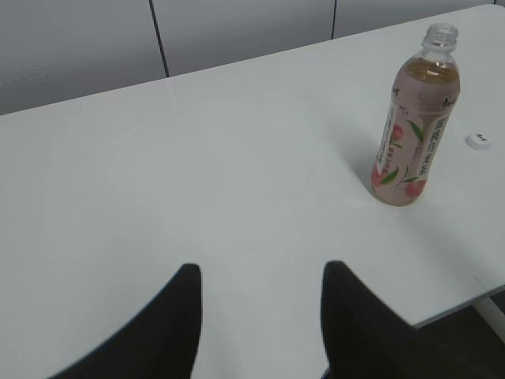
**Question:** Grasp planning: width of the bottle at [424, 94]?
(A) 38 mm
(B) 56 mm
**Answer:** (B)

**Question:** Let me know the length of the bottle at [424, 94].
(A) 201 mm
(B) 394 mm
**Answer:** (A)

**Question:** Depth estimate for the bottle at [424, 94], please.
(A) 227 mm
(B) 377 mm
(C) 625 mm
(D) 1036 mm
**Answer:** (B)

